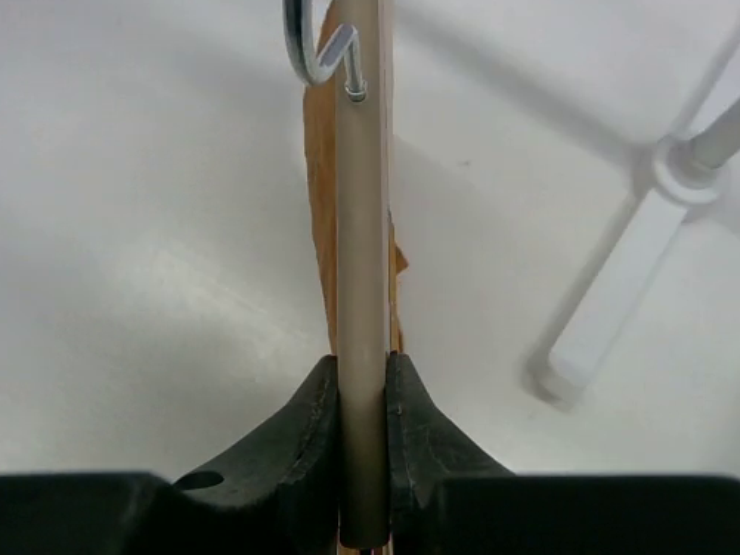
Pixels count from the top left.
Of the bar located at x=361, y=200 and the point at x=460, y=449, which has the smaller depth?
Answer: Looking at the bar located at x=361, y=200 and the point at x=460, y=449, the camera sits closer to the point at x=460, y=449.
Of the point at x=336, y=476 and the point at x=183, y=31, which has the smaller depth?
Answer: Looking at the point at x=336, y=476 and the point at x=183, y=31, the camera sits closer to the point at x=336, y=476.
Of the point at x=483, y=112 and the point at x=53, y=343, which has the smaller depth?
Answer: Looking at the point at x=483, y=112 and the point at x=53, y=343, the camera sits closer to the point at x=53, y=343.
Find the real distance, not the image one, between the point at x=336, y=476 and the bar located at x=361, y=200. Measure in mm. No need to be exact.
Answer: The distance from the point at x=336, y=476 to the bar located at x=361, y=200 is 63 mm.
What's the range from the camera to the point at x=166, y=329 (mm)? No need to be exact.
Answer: From the viewpoint of this photo, the point at x=166, y=329 is 360 mm away.
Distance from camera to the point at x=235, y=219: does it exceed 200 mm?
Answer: Yes
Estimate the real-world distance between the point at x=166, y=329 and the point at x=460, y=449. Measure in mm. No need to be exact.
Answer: The point at x=166, y=329 and the point at x=460, y=449 sit about 307 mm from each other.
